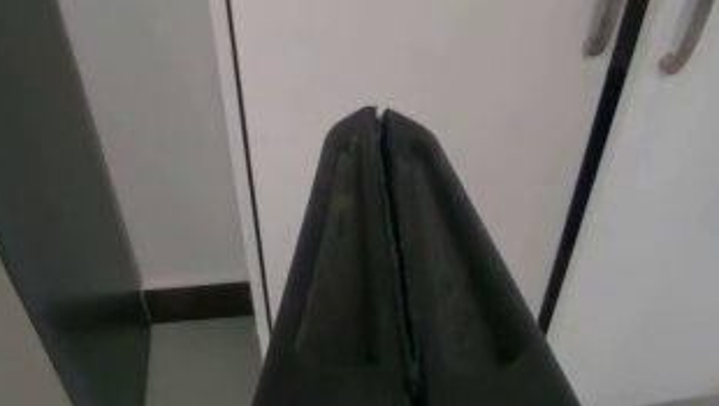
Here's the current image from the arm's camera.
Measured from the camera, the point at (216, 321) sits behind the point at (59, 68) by 37.9 cm.
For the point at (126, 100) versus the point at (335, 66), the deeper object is the point at (126, 100).
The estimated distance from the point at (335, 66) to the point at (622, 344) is 45.2 cm.
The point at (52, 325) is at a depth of 63.3 cm.
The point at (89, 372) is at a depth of 74.1 cm.
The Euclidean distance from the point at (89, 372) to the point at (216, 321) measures 34.3 cm.
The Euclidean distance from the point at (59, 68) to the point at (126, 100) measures 11.1 cm.
